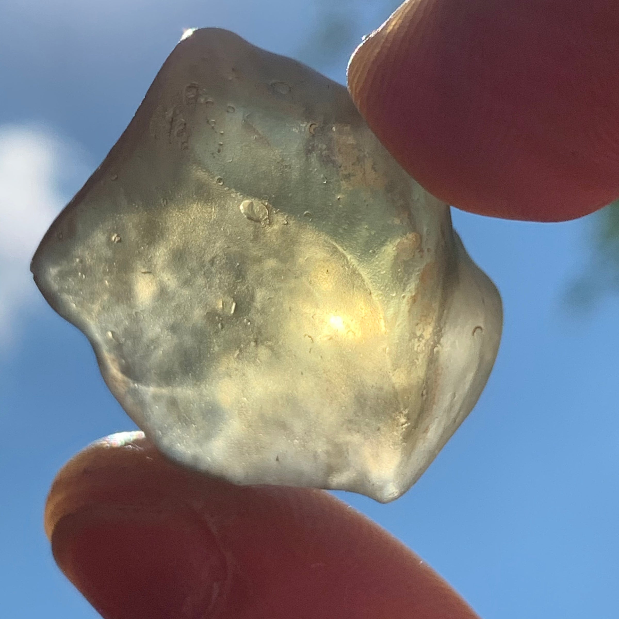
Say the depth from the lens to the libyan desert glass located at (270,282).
8.4 centimeters from the camera.
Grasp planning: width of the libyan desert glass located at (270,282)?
Just about 3.4 centimeters.
